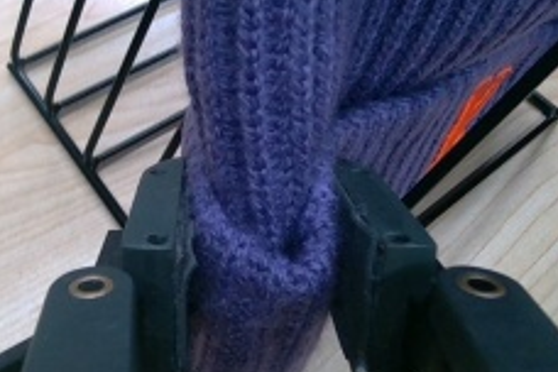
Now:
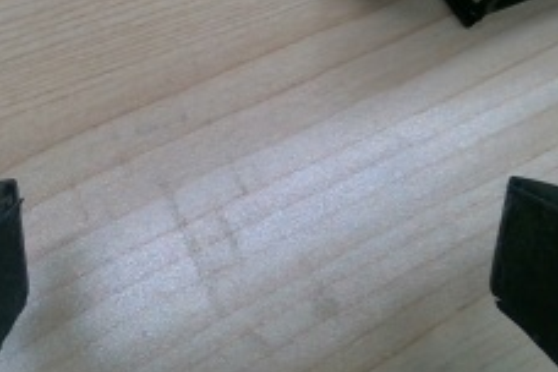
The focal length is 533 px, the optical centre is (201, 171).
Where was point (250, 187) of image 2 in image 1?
out of view
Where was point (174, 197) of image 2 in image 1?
out of view
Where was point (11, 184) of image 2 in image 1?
on the gripper
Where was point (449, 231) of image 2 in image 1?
out of view
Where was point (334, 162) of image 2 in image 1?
out of view
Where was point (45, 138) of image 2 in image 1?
out of view
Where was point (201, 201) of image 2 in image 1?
out of view
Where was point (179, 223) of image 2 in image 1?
out of view
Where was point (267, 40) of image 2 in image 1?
out of view
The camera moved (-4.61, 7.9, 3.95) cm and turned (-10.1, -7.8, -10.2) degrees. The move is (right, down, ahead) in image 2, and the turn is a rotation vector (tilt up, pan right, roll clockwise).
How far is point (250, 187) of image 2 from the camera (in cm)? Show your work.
Match in image 1: out of view, so can't triangulate
Depth by eye ≈ 12.5 cm
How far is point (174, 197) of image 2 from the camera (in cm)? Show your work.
Match in image 1: out of view, so can't triangulate
Depth by eye ≈ 12.4 cm
